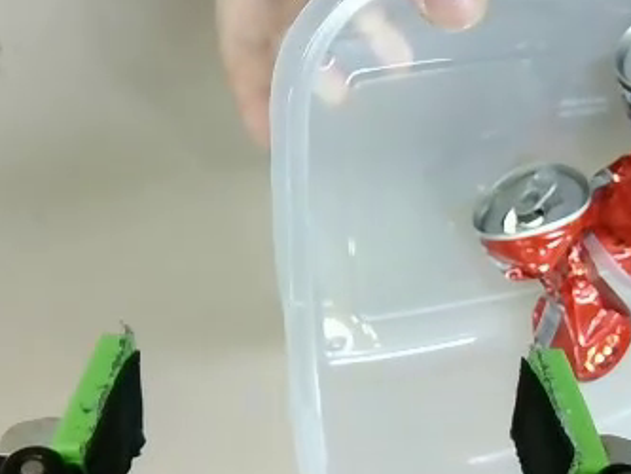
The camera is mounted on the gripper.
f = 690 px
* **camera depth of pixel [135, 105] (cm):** 35
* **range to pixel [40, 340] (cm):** 37
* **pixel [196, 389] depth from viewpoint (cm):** 41
